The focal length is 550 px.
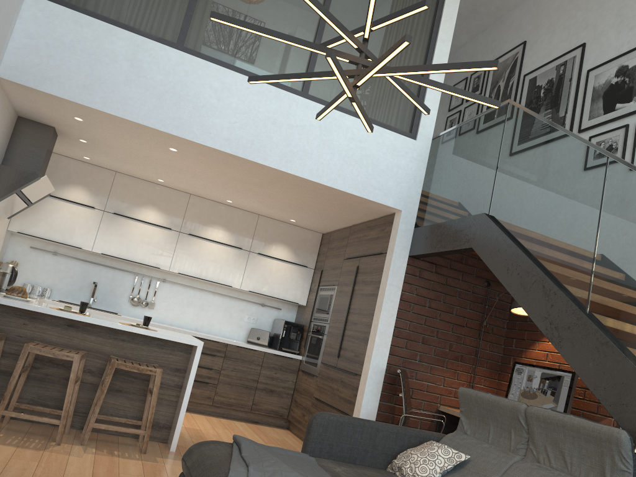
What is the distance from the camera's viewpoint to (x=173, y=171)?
5.66 metres

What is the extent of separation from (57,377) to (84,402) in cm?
28

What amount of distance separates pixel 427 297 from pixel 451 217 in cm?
86

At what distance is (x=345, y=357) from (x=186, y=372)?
1604 mm

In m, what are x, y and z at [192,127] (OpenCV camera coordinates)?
(-1.03, -0.91, 4.52)

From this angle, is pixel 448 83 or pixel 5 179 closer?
pixel 5 179

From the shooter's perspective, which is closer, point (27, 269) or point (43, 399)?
point (43, 399)

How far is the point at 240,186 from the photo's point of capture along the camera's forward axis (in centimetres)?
561

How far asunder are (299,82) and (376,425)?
9.89 feet

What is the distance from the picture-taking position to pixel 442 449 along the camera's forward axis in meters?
3.23

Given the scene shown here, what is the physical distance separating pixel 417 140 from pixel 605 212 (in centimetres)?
235

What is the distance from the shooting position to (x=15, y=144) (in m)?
4.92

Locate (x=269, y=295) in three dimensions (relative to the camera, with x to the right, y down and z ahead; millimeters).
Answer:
(-589, 703, 6739)

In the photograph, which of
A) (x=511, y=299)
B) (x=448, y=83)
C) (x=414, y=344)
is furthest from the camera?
(x=448, y=83)

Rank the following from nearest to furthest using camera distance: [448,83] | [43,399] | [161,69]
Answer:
1. [43,399]
2. [161,69]
3. [448,83]

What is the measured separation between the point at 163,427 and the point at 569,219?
3394 millimetres

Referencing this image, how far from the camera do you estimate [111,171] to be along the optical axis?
20.5 ft

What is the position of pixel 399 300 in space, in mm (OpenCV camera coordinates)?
(738, 563, 5017)

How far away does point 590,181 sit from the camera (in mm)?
3307

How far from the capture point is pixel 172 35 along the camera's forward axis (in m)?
4.58

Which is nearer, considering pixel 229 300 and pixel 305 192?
pixel 305 192

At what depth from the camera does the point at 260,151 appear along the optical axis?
4.69 meters

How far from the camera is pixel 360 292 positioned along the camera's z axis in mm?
5478
